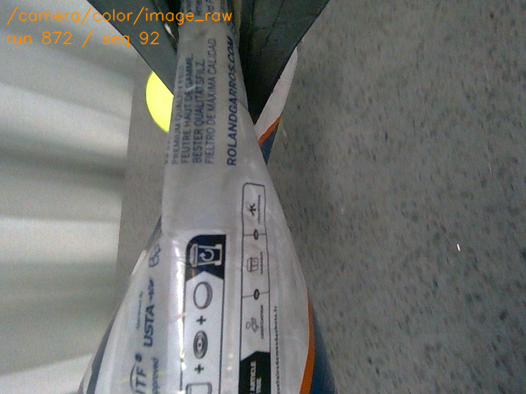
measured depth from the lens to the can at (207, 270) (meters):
0.057
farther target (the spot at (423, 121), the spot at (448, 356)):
spot at (423, 121)
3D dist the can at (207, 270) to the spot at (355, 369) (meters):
0.162
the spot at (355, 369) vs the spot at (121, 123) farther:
spot at (121, 123)
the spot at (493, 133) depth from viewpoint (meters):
0.150
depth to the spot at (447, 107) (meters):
0.167
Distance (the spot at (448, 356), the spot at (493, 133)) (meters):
0.105
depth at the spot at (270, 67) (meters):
0.071
